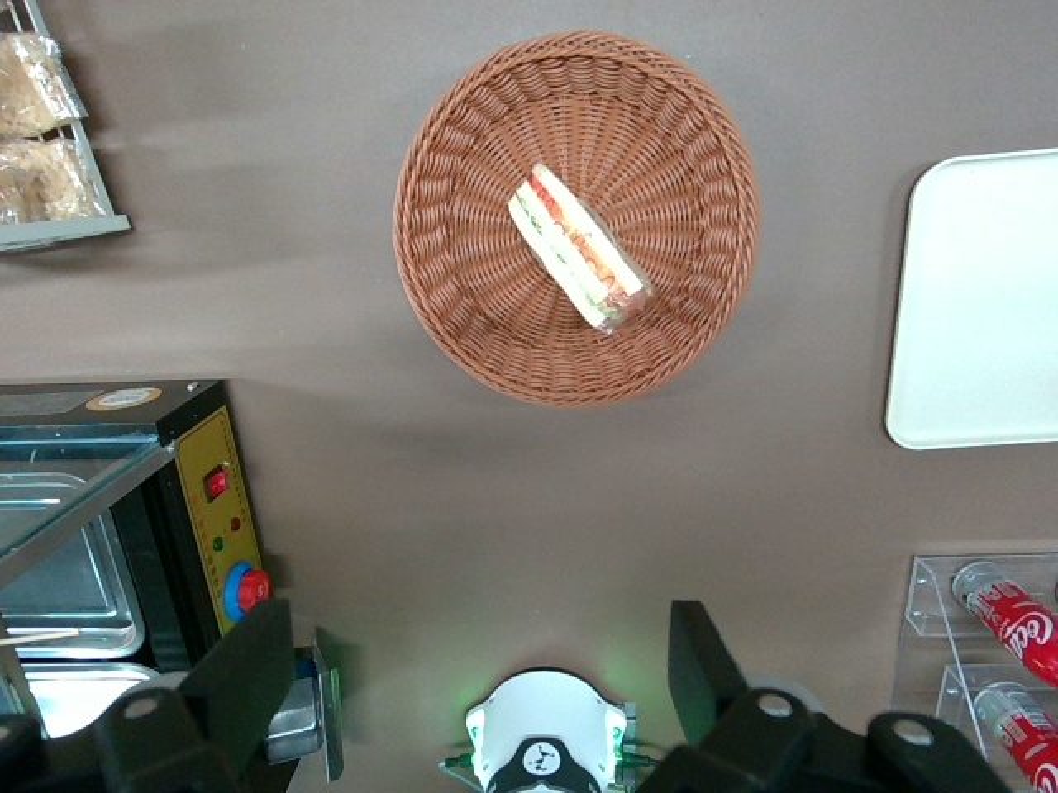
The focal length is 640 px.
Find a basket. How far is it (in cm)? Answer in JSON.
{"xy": [455, 298], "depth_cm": 56.9}
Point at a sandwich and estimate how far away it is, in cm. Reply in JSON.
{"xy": [577, 248], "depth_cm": 48.2}
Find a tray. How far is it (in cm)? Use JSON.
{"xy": [976, 298], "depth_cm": 57.0}
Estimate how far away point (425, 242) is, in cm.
54.1
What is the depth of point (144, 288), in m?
0.603
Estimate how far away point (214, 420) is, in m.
0.603
